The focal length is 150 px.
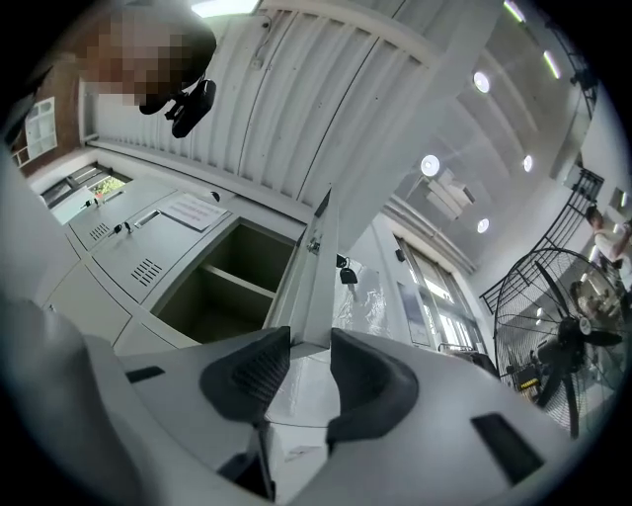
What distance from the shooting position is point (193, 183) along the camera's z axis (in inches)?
46.07

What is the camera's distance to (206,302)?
49.6 centimetres

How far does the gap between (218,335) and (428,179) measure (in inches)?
186.69

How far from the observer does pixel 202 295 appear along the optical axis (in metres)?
0.448

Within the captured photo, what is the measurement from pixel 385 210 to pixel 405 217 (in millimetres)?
612

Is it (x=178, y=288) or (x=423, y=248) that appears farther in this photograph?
(x=423, y=248)

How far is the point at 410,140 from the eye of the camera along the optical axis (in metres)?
0.800

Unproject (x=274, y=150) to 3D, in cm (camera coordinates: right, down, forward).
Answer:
(-38.0, -100.9, 123.4)

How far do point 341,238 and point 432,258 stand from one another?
394.2 cm

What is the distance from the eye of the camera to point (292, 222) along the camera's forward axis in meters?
1.437

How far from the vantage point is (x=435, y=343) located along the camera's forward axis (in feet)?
3.539

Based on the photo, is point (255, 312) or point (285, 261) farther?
point (285, 261)

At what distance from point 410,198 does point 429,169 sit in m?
0.878

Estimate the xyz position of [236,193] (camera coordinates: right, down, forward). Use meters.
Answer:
(-0.789, -0.640, 1.362)

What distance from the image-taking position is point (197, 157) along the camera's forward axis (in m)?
1.287

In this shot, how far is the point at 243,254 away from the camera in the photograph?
606mm

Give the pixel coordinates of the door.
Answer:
(319, 288)

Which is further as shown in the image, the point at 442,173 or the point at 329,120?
the point at 442,173
